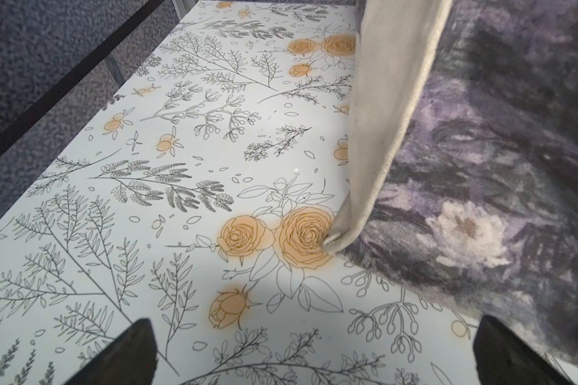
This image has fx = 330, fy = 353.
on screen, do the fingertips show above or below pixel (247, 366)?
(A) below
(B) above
B
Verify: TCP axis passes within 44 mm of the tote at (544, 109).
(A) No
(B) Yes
A
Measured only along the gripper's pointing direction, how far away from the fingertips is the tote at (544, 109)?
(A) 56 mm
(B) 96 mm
A
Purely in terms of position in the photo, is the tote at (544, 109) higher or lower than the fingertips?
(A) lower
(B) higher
B
